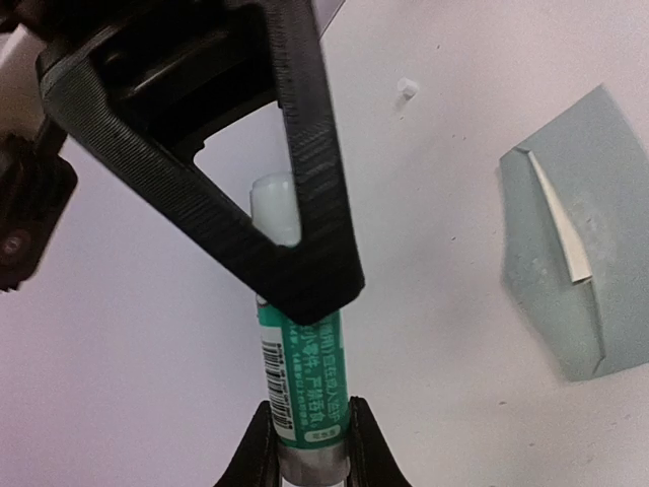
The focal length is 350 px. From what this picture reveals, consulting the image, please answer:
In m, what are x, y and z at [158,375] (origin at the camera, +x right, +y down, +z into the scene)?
(-0.246, 0.218, 0.477)

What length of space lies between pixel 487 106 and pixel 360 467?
36.3 cm

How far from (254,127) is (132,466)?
745 millimetres

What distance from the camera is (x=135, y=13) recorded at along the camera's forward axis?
0.178ft

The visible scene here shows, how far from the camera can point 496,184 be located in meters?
0.311

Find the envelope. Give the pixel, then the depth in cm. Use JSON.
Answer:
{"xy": [578, 255], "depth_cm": 22.9}

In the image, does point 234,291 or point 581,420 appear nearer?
point 581,420

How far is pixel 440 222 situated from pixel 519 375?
0.625 ft

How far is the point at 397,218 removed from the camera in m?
0.448

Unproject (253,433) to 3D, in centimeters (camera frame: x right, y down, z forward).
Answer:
(-1.5, 4.7, 7.3)

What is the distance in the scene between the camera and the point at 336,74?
1.995 ft

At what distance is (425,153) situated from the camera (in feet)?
1.324

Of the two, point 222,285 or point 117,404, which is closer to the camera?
point 117,404

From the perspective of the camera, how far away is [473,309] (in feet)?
1.081

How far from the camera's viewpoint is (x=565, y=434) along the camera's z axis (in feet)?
0.701

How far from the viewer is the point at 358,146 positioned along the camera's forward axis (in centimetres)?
53.5

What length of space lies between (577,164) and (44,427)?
72.9cm

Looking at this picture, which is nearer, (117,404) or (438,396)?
(438,396)
